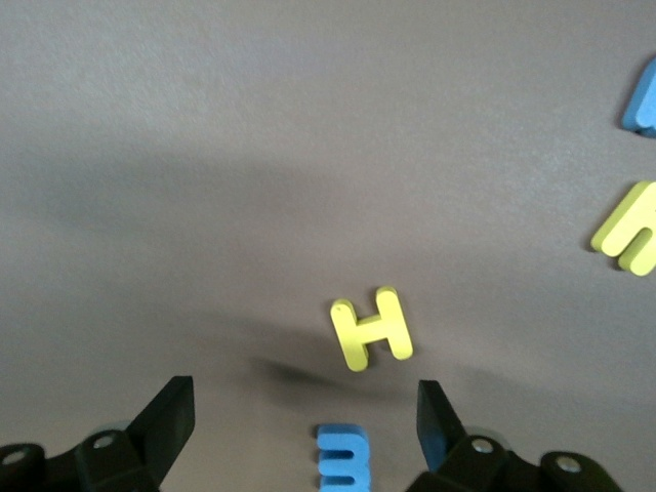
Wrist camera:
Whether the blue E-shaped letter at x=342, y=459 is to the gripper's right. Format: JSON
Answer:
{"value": true}
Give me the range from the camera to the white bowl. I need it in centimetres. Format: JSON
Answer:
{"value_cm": null}
